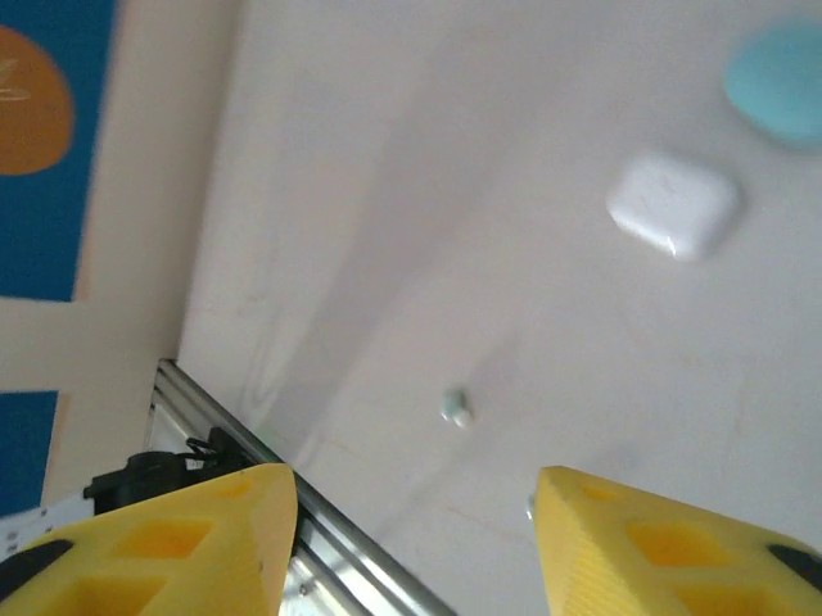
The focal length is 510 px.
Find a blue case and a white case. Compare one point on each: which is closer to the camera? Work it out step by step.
Blue case: pixel (776, 80), depth ~ 22.6 cm
White case: pixel (674, 203), depth ~ 25.6 cm
Depths: 22.6 < 25.6
Closer: blue case
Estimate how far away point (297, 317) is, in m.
0.52
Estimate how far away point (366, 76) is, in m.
0.47
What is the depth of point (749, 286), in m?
0.25
